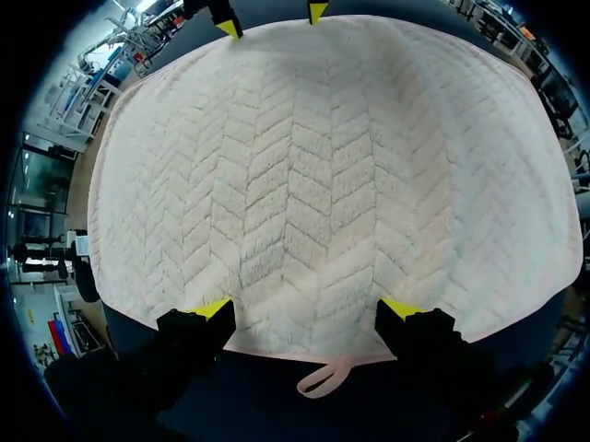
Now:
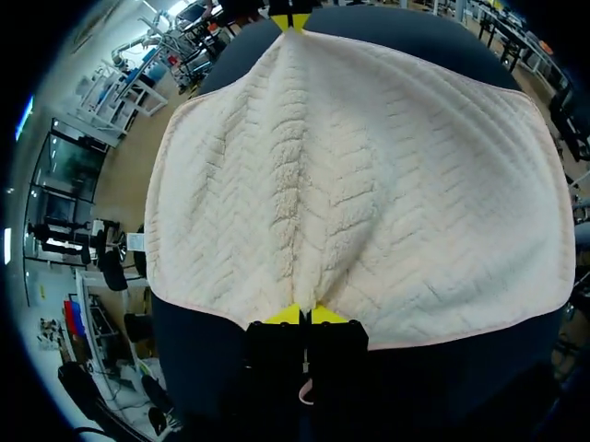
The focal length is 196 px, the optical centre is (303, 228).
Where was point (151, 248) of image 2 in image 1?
[93, 249]
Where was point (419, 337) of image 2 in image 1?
hidden
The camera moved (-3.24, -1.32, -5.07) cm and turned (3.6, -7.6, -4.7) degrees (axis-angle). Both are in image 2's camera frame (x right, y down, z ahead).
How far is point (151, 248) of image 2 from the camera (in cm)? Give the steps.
Match in image 1: (93, 249)
Lens distortion: too large to triangulate
Depth: about 22.8 cm
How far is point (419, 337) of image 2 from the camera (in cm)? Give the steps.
Match in image 1: hidden, so can't triangulate
Depth: about 11.3 cm
